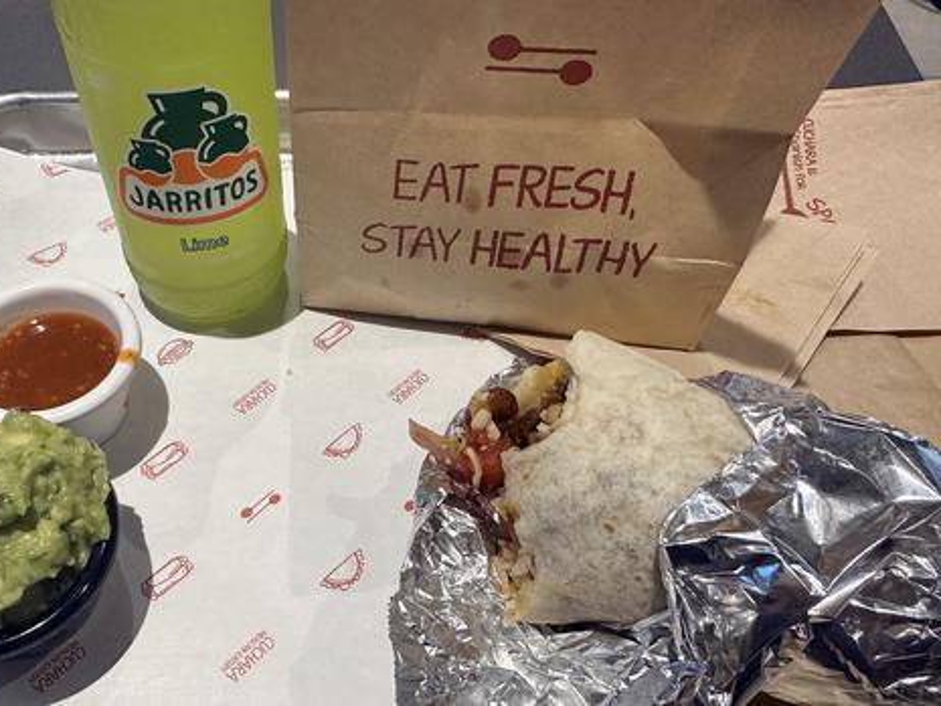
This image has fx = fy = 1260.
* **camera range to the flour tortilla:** 359 millimetres.
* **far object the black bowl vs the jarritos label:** The jarritos label.
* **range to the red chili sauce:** 412 millimetres.
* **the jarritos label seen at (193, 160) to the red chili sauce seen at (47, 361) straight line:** 81 millimetres.
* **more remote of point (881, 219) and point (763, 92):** Point (881, 219).
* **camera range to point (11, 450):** 354 millimetres.
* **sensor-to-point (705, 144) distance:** 383 millimetres.
